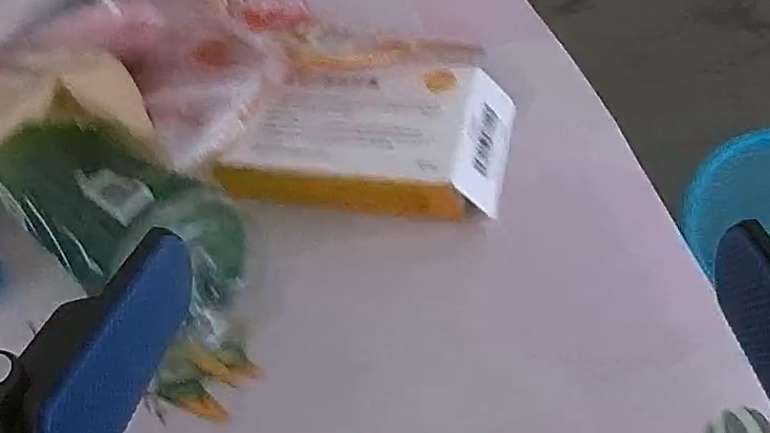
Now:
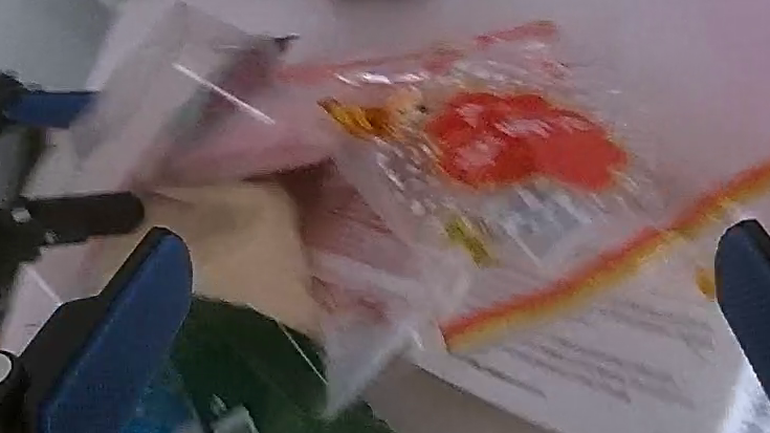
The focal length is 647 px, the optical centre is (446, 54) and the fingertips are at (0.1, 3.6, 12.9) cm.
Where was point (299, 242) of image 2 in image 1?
[135, 87]
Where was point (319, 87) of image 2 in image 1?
[141, 6]
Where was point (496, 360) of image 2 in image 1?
[289, 141]
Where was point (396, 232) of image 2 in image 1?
[212, 60]
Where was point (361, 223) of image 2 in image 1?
[182, 70]
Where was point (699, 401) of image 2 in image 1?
[442, 140]
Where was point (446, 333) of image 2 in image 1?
[251, 127]
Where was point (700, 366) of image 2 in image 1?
[438, 124]
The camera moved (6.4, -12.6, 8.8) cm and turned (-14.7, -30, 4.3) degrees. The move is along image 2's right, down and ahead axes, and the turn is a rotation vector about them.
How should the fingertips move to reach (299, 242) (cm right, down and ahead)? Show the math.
In image 1: (135, 87)
Lens distortion: large, but it mostly cancels out here
Corrected for the turn = (135, 87) rotated by (14.7, 30, -4.3) degrees = (491, -70)
Disparity in y = -70 - 242 = -312 px
Pixels from centre = -70 - 54 = -124 px
Depth = (focal length × move down - pixels from centre × move ahead) / disparity = (647 × (-12.6) - (-124) × 8.8) / (-312) = (-8152.2 - (-1091.2)) / (-312) = -7061 / (-312) = 22.6 cm
Right of the camera ≈ -5.4 cm
Down from the camera ≈ 6.9 cm
From the fingertips = (right, down, depth) - fingertips = (-5.4, 6.9, 22.6) - (0.1, 3.6, 12.9) = (-5.5, 3.3, 9.7) cm
Between the fingers? no
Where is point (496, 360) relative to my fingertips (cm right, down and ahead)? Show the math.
In image 1: (289, 141)
Lens distortion: large, but it mostly cancels out here
Corrected for the turn = (289, 141) rotated by (14.7, 30, -4.3) degrees = (638, -31)
Disparity in y = -31 - 360 = -391 px
Pixels from centre = -31 - 54 = -85 px
Depth = (focal length × move down - pixels from centre × move ahead) / disparity = (647 × (-12.6) - (-85) × 8.8) / (-391) = (-8152.2 - (-748)) / (-391) = -7404.2 / (-391) = 18.9 cm
Right of the camera ≈ 1.6 cm
Down from the camera ≈ 9.7 cm
From the fingertips = (right, down, depth) - fingertips = (1.6, 9.7, 18.9) - (0.1, 3.6, 12.9) = (1.5, 6.1, 6.0) cm
Between the fingers? no
